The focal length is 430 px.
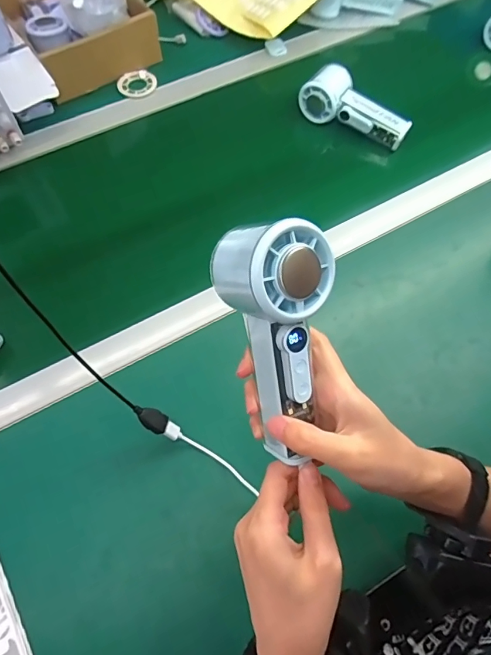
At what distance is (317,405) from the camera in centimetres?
28.3

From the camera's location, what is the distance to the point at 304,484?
0.909ft

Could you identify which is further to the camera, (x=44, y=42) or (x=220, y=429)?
(x=44, y=42)

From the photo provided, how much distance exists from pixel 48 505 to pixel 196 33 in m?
0.744

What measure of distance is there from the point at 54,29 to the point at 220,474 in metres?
0.647

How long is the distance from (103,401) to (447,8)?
1035mm

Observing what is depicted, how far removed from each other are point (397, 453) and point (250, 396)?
10.0cm

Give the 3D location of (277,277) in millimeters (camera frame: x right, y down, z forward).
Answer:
(17, -27, 235)

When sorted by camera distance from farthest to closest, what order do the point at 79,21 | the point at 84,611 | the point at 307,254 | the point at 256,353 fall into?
the point at 79,21
the point at 84,611
the point at 256,353
the point at 307,254

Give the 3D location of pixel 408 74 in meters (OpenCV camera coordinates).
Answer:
(0.395, -0.613, 1.048)

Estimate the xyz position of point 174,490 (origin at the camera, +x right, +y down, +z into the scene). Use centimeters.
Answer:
(-6.6, 15.2, 40.5)

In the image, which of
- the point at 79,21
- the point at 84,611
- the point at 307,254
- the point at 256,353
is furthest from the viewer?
the point at 79,21

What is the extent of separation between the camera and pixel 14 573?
1.239 ft

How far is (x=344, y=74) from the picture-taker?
0.602 m

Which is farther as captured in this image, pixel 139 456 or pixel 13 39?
pixel 13 39

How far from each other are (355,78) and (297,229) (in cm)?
109.8

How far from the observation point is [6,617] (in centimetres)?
36.3

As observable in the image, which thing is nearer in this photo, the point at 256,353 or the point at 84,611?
the point at 256,353

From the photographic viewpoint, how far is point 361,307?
49.3 cm

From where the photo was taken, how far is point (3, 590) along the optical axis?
37.1 cm

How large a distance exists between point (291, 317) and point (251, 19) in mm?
655

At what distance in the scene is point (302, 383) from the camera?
0.268m

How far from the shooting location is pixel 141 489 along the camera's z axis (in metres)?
0.407
